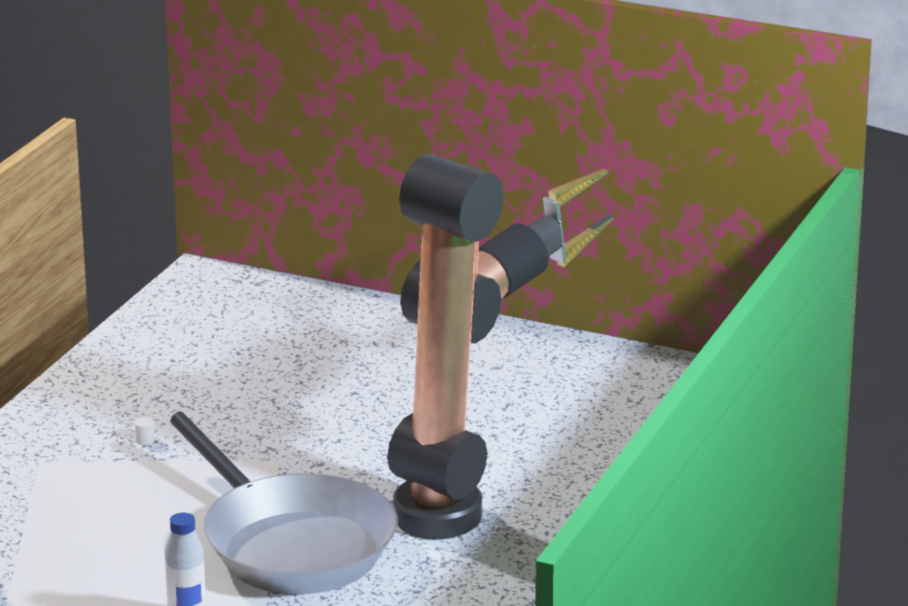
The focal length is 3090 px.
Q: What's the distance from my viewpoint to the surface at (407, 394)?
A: 4.20 m
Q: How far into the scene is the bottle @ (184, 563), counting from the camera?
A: 3.63 m
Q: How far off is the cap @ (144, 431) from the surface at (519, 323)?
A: 0.61 m
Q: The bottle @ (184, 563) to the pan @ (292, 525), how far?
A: 0.28 m
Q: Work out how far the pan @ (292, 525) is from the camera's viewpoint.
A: 3.88 m
